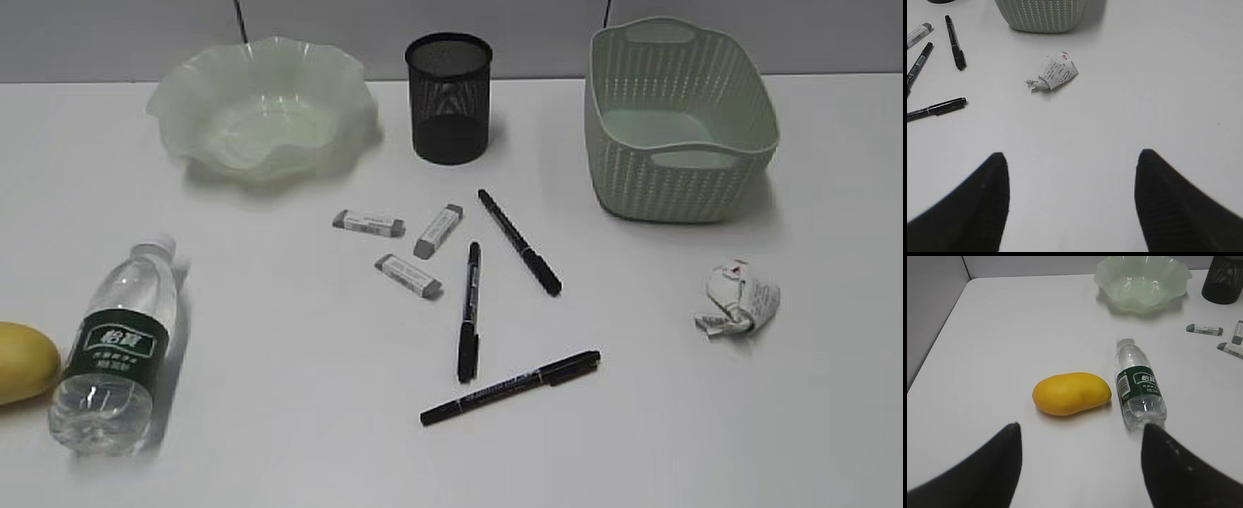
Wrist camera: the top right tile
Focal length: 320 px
Tool tip moves 130 millimetres along its heading. Still short of the waste paper at (1051, 72) afterwards? (Y/N)
Y.
For alignment with the waste paper at (1051, 72), what lateral step should the arm take? Measure in millimeters. Roughly is fine.
Left: 23 millimetres.
